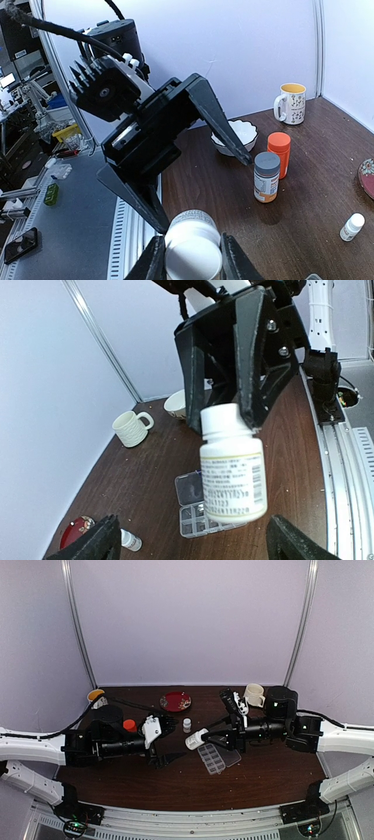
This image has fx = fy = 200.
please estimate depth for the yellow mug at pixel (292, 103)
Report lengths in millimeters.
about 557 mm

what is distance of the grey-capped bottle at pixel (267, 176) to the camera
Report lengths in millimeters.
about 352 mm

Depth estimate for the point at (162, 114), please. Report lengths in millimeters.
about 172 mm

